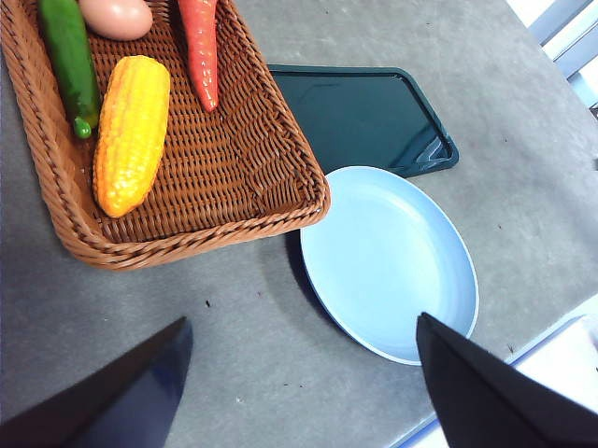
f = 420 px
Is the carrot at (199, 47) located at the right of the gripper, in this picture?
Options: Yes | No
No
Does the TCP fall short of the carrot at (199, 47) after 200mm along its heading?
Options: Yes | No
Yes
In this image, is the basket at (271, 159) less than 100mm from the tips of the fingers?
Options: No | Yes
No
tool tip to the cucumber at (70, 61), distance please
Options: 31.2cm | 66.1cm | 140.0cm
31.2cm
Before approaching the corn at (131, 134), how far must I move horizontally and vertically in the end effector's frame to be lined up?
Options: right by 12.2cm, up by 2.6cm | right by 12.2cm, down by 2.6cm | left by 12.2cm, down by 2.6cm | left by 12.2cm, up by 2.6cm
left by 12.2cm, up by 2.6cm
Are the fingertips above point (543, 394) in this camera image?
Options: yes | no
yes
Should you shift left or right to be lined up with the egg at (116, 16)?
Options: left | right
left
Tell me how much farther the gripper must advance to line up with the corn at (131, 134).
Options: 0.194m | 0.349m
0.194m
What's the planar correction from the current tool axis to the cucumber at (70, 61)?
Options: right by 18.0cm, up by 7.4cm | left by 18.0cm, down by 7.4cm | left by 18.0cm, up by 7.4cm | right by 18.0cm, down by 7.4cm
left by 18.0cm, up by 7.4cm
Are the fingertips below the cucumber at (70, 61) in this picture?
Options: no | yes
yes
